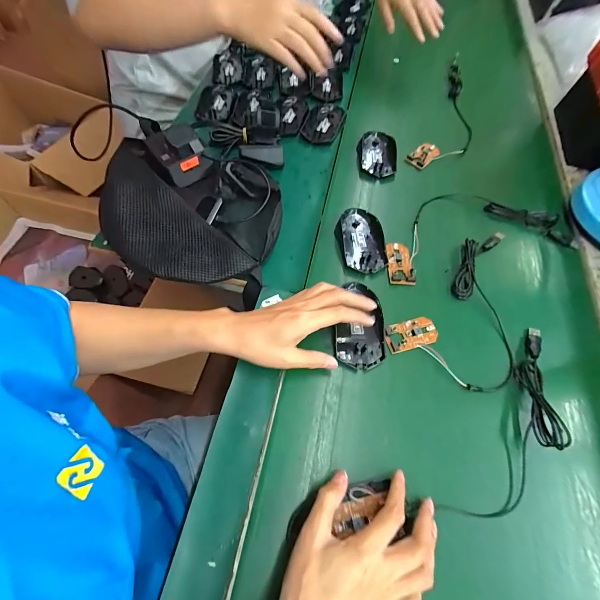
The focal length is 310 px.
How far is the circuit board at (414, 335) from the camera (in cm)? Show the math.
Endpoints: (385, 341), (435, 327)
Actual size ≈ 6.6 cm
Size in the image = sqrt((435 - 385)^2 + (341 - 327)^2) = 52 px
Distance = focal length * actual size / size in the image = 310 * 6.6 / 52 = 39.3 cm
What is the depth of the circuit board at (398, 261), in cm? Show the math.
Endpoints: (395, 242), (402, 285)
Actual size ≈ 6.1 cm
Size in the image = sqrt((402 - 395)^2 + (285 - 242)^2) = 44 px
Distance = focal length * actual size / size in the image = 310 * 6.1 / 44 = 43.0 cm
